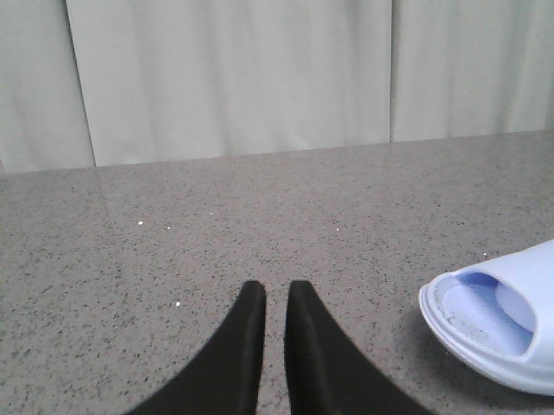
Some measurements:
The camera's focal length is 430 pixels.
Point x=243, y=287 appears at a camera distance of 0.108 m.
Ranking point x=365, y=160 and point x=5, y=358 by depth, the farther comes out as point x=365, y=160.
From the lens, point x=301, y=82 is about 0.604 m away.
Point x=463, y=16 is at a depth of 0.624 m.
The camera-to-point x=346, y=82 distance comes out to 0.620 m.
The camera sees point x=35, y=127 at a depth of 0.563 m.
